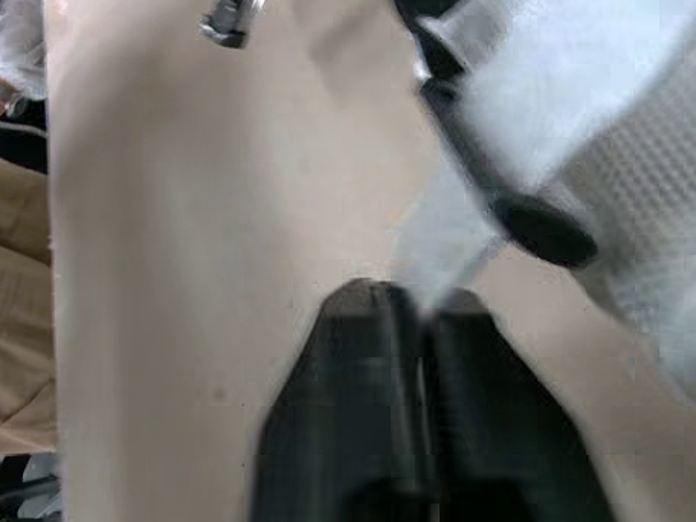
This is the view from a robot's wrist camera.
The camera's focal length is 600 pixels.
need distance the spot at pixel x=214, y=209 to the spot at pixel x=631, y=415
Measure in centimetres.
15.1
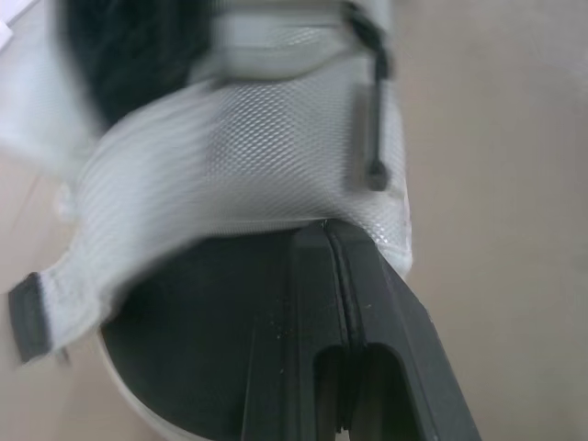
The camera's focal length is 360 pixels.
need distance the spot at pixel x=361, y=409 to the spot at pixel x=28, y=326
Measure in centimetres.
9.2
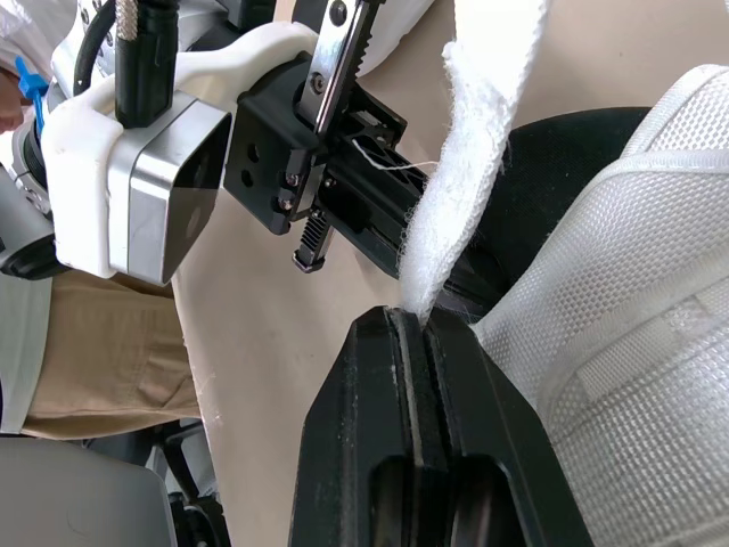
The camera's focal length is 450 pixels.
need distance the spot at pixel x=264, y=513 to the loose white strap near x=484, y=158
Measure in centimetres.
22.2
